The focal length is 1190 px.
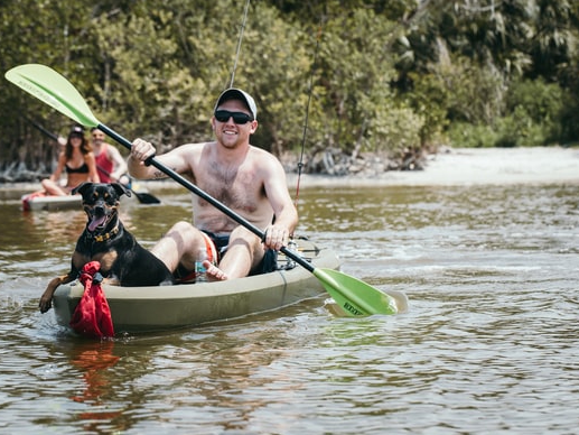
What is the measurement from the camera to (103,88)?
30.4m

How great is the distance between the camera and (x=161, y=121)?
28.2 meters

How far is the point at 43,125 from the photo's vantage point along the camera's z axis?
27.2m

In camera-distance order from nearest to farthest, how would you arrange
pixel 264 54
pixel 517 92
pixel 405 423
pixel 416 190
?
pixel 405 423
pixel 416 190
pixel 264 54
pixel 517 92

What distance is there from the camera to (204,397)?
561 cm

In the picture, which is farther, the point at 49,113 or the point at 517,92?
the point at 517,92

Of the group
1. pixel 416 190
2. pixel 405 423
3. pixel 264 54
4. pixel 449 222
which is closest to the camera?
pixel 405 423

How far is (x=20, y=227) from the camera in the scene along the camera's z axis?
1559cm

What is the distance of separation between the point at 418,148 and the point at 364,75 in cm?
219

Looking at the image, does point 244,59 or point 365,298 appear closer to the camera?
point 365,298

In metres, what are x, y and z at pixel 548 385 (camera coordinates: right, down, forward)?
(1.26, 0.82, 5.81)

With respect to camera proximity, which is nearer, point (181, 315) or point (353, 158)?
point (181, 315)

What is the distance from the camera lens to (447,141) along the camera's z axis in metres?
30.8

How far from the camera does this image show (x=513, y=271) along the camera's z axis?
1024 centimetres

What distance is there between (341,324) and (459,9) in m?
27.4

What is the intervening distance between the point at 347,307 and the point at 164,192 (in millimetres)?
16553

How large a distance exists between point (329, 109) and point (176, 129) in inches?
143

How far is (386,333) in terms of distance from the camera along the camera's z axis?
7.38 meters

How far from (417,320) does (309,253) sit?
1.84 meters

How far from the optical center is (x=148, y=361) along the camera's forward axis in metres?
6.50

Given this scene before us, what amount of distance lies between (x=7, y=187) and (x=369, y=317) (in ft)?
64.8

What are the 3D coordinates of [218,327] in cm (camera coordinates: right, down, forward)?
(-45, 70, 751)

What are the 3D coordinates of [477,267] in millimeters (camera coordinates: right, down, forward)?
(1669, 442, 10556)
